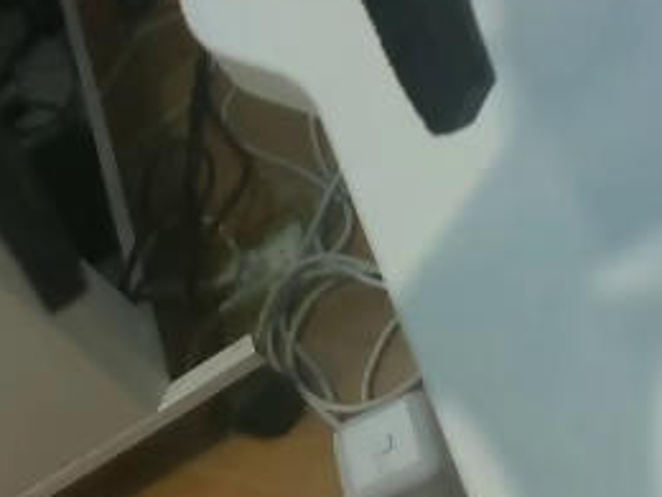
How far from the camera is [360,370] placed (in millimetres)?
1402

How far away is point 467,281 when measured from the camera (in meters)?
0.294

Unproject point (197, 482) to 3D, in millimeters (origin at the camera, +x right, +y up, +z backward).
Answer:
(-124, -217, -1428)

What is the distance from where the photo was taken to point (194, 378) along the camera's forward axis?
146.1 centimetres

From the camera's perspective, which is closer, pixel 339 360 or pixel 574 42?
pixel 574 42

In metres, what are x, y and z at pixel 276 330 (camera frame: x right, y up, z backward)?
(-0.052, -0.078, -1.474)

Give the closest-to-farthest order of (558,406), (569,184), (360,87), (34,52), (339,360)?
(558,406)
(569,184)
(360,87)
(339,360)
(34,52)

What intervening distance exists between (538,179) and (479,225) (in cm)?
1.4

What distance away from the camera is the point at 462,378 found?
0.927 feet

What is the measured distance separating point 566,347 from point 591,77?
0.061 m

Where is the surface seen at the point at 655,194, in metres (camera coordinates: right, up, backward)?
(0.059, 0.010, -0.282)

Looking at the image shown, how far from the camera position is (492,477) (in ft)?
0.878

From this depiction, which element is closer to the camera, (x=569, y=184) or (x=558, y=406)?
(x=558, y=406)

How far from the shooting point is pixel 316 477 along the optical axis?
4.465ft

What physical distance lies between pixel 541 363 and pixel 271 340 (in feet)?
3.941

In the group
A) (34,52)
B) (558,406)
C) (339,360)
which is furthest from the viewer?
(34,52)

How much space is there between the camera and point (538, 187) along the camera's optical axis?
0.975 feet

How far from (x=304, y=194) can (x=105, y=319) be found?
0.844 feet

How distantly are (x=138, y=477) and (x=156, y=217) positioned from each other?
1.000 ft

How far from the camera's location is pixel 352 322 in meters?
1.437

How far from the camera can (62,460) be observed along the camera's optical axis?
1370 millimetres

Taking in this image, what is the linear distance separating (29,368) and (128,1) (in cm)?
72.6

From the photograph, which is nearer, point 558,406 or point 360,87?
point 558,406
